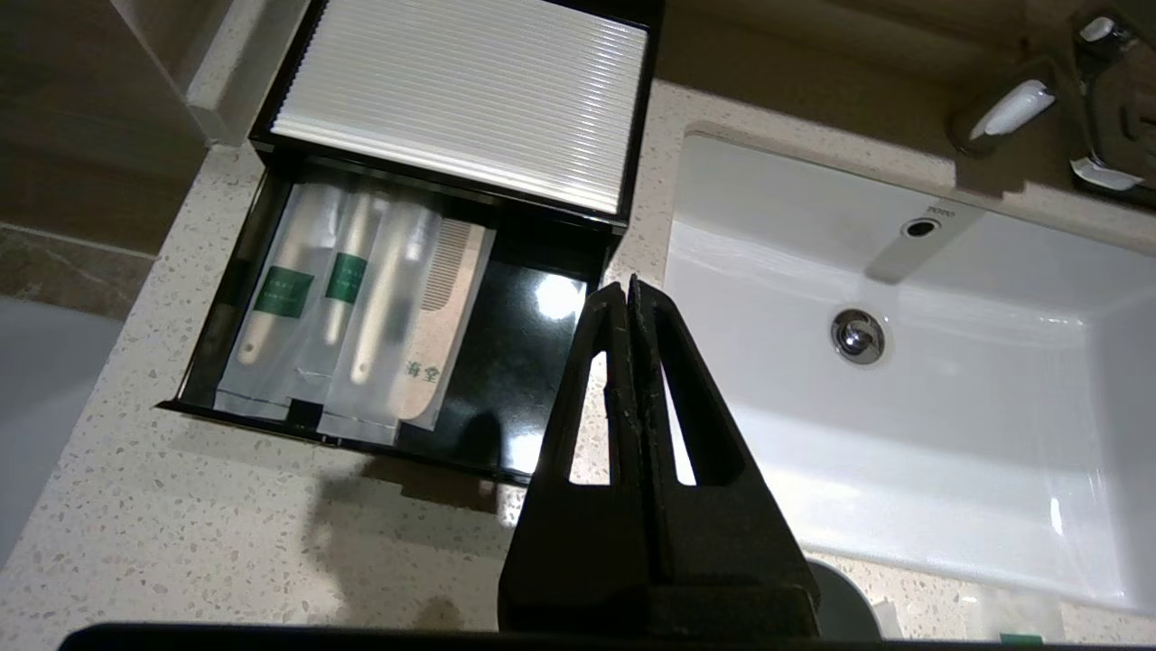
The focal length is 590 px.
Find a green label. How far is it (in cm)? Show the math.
Pixel: (283, 295)
Edge pixels: (276, 314), (290, 270)
Size in pixels = sqrt((290 - 276)**2 + (314 - 270)**2) = 46 px
Actual size ~ 2.7 cm
Distance = focal length * actual size / size in pixels = 590 * 2.7 / 46 = 34.6 cm
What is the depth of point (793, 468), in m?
0.532
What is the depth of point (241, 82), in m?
0.368
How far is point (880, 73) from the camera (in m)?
0.495
